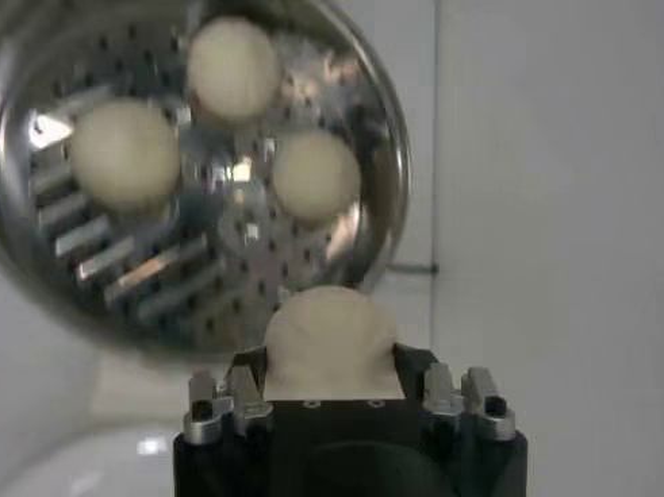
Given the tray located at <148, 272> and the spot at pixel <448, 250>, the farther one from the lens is the spot at pixel <448, 250>.
